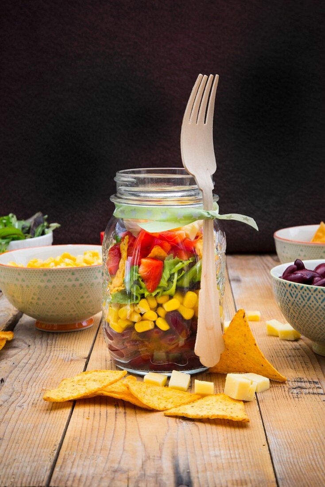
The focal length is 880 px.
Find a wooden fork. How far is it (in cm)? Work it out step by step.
Pixel: (203, 176)
Edges: (200, 74), (210, 364)
Size in the image = sqrt((210 - 200)**2 + (364 - 74)**2) = 290 px
Physical size ~ 16.7 cm
Distance = focal length * physical size / size in the image = 880 * 16.7 / 290 = 50.7 cm
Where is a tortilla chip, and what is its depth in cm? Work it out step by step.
Pixel: (212, 408)
Edges: (164, 411), (244, 408)
Size in the image = sqrt((244 - 164)**2 + (411 - 408)**2) = 80 px
Physical size ~ 4.2 cm
Distance = focal length * physical size / size in the image = 880 * 4.2 / 80 = 46.2 cm
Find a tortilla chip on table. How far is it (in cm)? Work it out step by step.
Pixel: (243, 352)
Edges: (228, 327), (280, 381)
Size in the image = sqrt((280 - 228)**2 + (381 - 327)**2) = 75 px
Physical size ~ 4.3 cm
Distance = focal length * physical size / size in the image = 880 * 4.3 / 75 = 50.5 cm
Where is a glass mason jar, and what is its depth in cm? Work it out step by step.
Pixel: (155, 274)
Edges: (152, 369), (159, 168)
Size in the image = sqrt((159 - 152)**2 + (369 - 168)**2) = 201 px
Physical size ~ 11.8 cm
Distance = focal length * physical size / size in the image = 880 * 11.8 / 201 = 51.7 cm
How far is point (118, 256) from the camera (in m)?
0.522
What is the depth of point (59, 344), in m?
0.588
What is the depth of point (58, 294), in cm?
58.9
